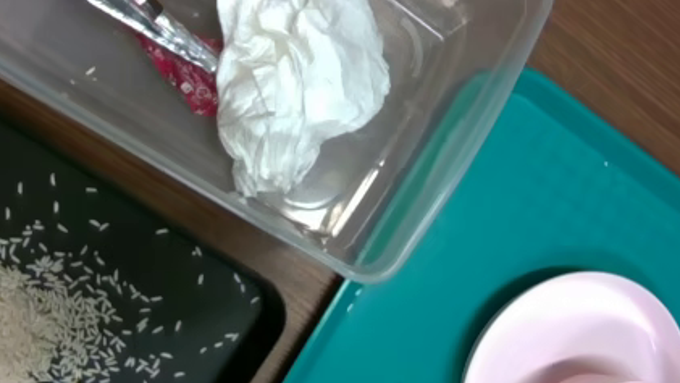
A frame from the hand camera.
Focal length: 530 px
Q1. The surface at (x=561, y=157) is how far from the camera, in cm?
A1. 39.1 centimeters

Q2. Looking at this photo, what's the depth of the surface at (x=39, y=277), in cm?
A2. 30.8 centimeters

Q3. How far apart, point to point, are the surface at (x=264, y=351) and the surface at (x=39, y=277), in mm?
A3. 146 millimeters

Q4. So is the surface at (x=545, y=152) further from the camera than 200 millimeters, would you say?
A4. yes

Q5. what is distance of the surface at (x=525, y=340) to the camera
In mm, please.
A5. 375 millimeters

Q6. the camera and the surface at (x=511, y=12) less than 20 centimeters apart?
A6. no

